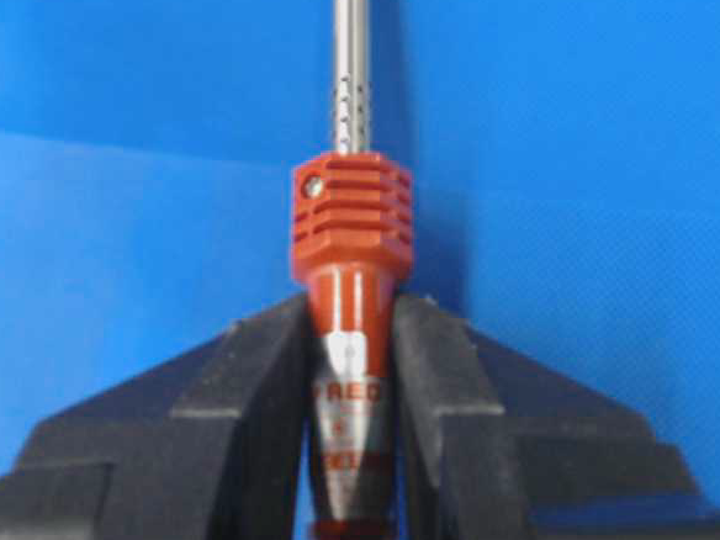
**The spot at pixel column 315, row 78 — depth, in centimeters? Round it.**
20 centimetres

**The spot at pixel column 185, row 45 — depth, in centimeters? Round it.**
21 centimetres

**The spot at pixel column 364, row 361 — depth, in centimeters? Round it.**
15 centimetres

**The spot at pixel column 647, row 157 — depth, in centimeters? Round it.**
18 centimetres

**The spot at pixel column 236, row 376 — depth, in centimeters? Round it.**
10 centimetres

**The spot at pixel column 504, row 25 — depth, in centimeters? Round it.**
20 centimetres

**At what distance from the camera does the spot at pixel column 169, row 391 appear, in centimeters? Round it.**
9 centimetres

